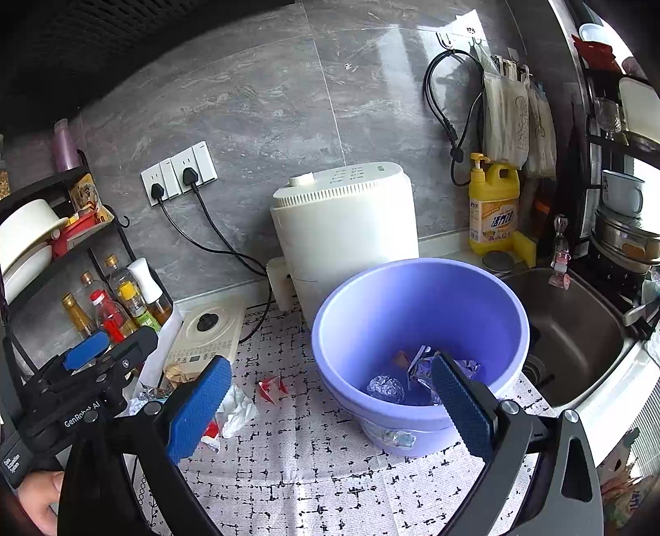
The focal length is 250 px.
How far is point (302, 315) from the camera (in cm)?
51.4
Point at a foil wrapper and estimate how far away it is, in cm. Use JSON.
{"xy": [383, 388], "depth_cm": 29.6}
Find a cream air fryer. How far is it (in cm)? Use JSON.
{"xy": [342, 222], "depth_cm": 29.6}
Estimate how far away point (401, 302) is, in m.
0.300
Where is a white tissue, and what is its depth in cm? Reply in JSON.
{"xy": [237, 408], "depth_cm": 33.1}
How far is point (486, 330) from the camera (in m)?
0.234
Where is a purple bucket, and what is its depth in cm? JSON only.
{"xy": [441, 304], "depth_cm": 28.4}
